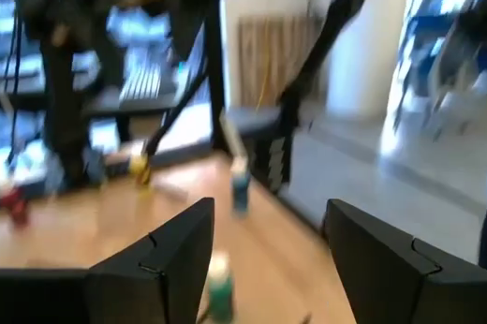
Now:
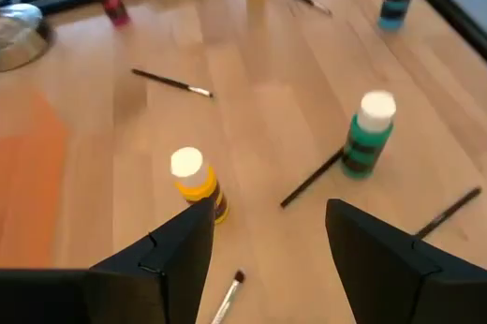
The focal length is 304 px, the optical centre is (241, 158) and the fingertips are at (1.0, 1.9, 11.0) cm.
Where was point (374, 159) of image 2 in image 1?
[228, 305]
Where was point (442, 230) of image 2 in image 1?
out of view
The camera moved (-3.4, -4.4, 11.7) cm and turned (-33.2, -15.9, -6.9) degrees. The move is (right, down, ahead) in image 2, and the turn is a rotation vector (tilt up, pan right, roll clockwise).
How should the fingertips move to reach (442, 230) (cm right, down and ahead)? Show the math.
In image 1: out of view, so can't triangulate
Depth ≈ 27.3 cm
Right of the camera ≈ 18.3 cm
Down from the camera ≈ 6.6 cm
Offset = (right, down, depth) − fingertips = (18.3, 6.6, 27.3) − (1.0, 1.9, 11.0) = (17.3, 4.7, 16.3) cm
If I closed now, would that point be between the fingertips? no
